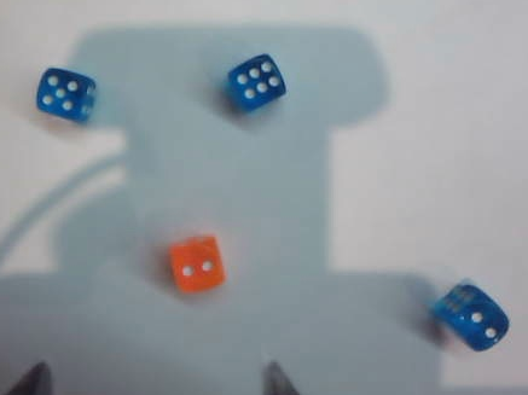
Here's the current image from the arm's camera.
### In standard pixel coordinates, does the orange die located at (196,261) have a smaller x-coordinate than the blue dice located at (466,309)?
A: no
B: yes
B: yes

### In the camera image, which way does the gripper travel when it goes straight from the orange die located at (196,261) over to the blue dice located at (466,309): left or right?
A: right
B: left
A: right

